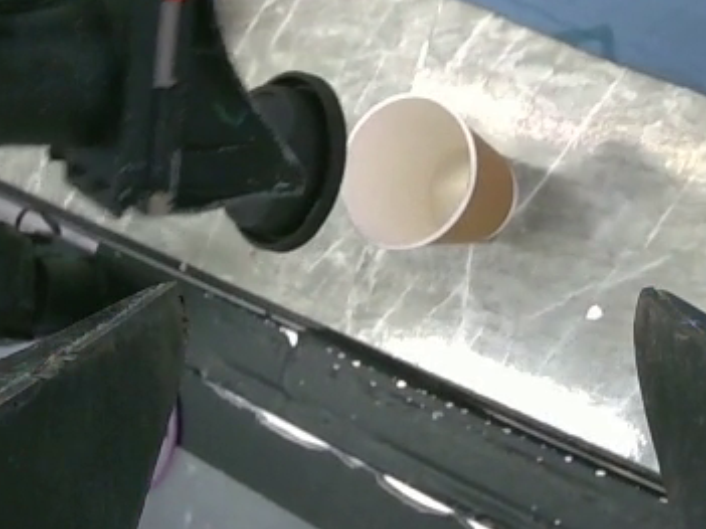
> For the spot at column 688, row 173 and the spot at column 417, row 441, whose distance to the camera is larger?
The spot at column 417, row 441 sits farther back.
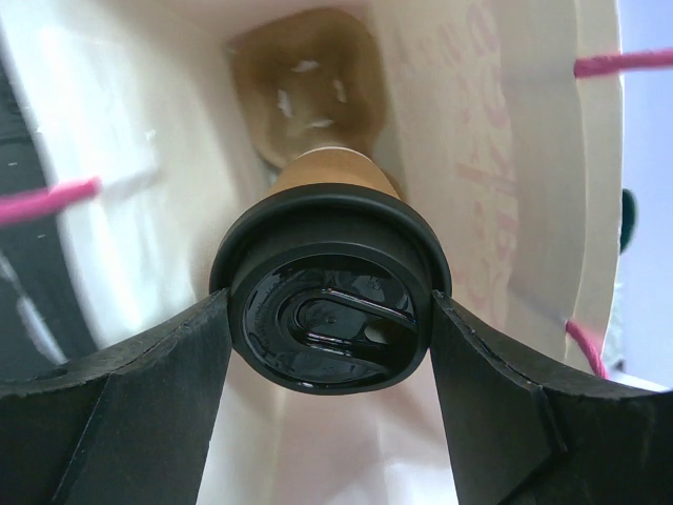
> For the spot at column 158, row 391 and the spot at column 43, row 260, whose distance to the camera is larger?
The spot at column 43, row 260 sits farther back.
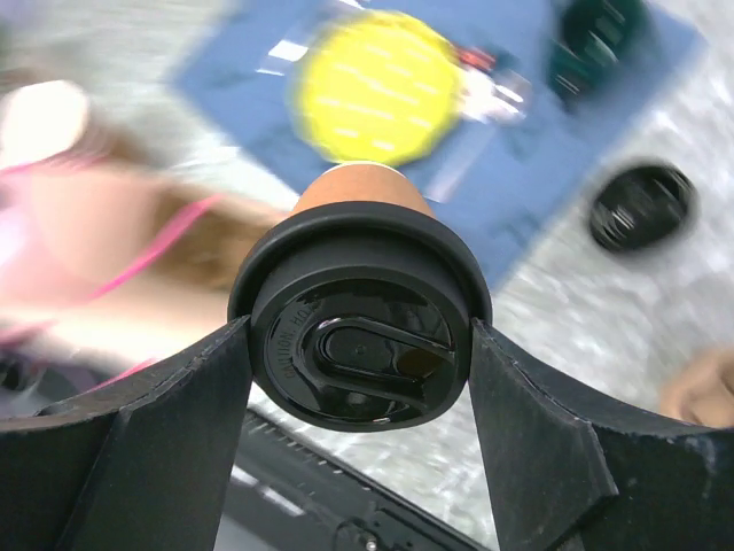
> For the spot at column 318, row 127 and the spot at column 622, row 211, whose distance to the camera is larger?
The spot at column 318, row 127 sits farther back.
